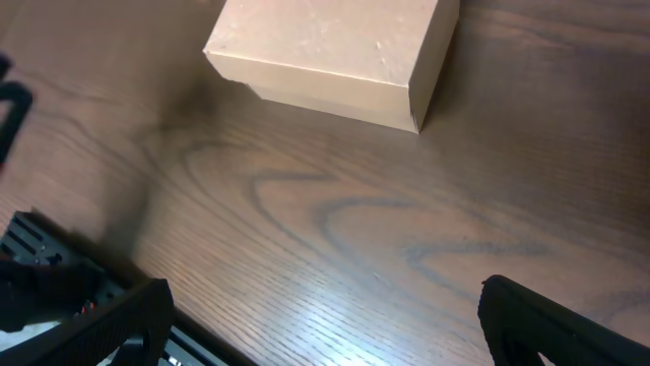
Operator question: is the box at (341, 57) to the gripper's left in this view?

No.

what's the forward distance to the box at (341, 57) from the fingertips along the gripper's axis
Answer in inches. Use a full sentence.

The box at (341, 57) lies ahead of the gripper tips, along the gripper axis, by 8 in.

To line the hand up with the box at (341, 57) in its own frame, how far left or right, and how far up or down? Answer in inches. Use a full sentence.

The gripper should go 1 in to the right and 2 in up.

